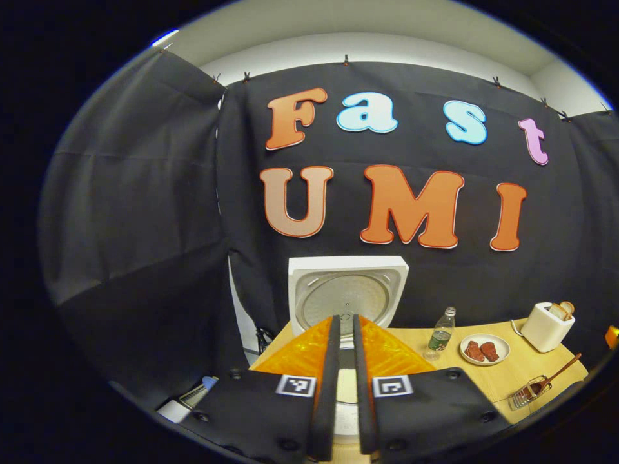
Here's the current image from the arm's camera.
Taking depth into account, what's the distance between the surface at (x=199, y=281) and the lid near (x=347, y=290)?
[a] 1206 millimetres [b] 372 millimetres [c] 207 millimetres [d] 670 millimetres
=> d
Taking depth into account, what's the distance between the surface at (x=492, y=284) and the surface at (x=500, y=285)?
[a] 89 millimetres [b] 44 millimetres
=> b
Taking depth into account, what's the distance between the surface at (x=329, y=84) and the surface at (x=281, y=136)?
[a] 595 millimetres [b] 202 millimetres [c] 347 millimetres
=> c
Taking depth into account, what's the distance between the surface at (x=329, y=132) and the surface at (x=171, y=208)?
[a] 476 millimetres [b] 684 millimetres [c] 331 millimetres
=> b
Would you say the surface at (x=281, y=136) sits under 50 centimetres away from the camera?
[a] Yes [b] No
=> b
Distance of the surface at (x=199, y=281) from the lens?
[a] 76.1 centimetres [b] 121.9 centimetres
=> a
